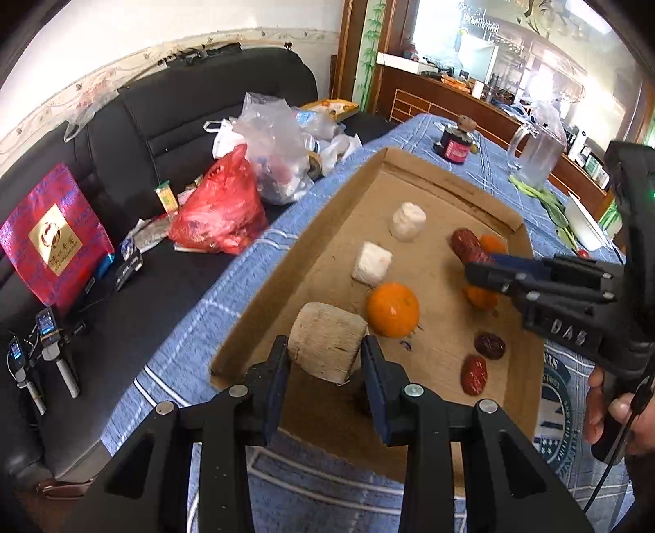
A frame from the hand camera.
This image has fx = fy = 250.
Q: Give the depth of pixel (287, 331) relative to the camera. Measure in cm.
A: 16.1 centimetres.
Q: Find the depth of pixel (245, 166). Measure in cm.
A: 57.4 centimetres.
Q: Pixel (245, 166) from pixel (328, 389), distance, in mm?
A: 592 millimetres.
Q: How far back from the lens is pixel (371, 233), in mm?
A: 223 millimetres.
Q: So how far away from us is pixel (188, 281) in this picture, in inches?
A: 21.5 inches.
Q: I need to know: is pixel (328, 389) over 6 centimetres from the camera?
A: Yes.
